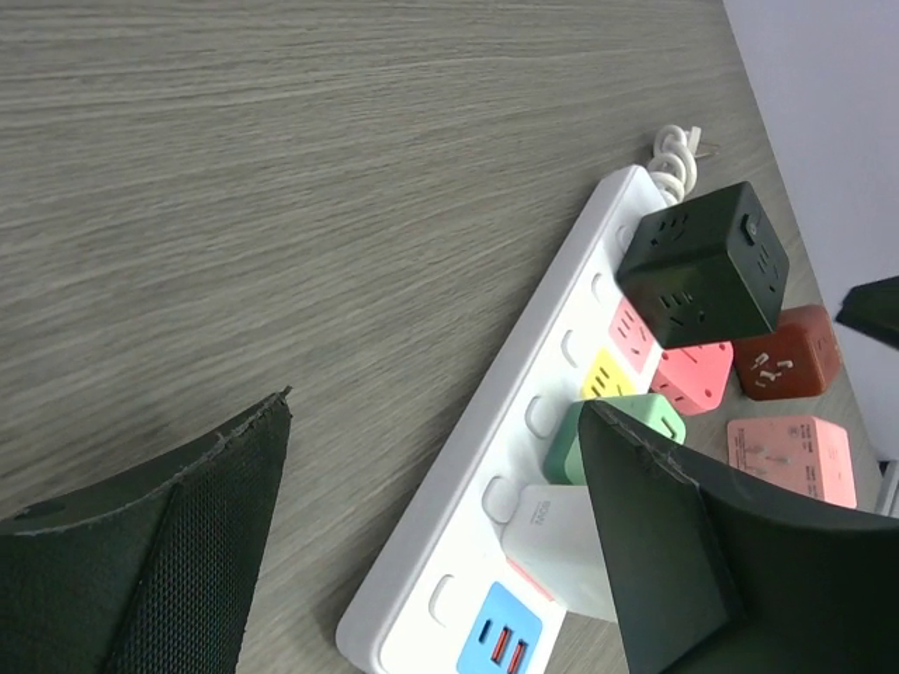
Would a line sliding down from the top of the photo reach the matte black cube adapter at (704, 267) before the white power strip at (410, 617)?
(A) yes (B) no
A
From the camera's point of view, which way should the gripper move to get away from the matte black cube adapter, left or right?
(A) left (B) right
A
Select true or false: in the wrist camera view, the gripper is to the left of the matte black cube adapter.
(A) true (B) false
A
